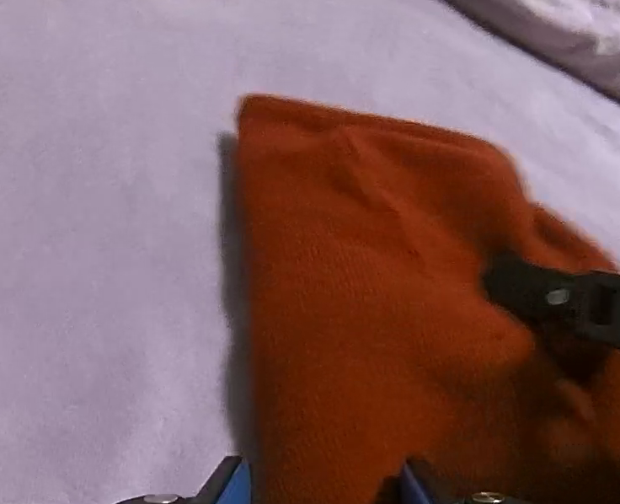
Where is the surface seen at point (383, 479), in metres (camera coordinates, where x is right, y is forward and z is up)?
(0.019, 0.153, -0.058)

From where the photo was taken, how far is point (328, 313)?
18.8 cm

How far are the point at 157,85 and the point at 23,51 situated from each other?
7.6 centimetres

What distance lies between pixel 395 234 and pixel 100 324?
106 millimetres

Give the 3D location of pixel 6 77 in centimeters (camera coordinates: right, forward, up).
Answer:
(-14.8, 27.6, 8.8)

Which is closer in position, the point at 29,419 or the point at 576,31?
the point at 29,419

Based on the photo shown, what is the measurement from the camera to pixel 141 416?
192mm

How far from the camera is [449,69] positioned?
0.54m

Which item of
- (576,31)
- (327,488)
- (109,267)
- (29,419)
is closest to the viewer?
(327,488)

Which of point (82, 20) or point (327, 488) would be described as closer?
point (327, 488)

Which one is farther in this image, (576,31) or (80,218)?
(576,31)

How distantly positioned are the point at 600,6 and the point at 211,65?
2.095 ft

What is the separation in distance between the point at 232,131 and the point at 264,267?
0.14 metres

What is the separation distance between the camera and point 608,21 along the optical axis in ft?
2.42

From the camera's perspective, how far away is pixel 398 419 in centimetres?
16.5

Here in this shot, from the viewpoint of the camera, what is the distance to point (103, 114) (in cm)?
28.8

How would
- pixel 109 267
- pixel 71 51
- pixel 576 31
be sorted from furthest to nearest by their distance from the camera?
pixel 576 31, pixel 71 51, pixel 109 267

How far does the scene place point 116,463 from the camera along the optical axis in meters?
0.18

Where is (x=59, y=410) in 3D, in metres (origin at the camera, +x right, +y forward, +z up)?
(-0.078, 0.180, -0.047)

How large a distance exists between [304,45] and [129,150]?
0.20 m

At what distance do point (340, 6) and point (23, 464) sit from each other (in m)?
0.47

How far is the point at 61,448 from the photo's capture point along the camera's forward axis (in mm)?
172

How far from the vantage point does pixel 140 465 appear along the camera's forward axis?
0.590ft
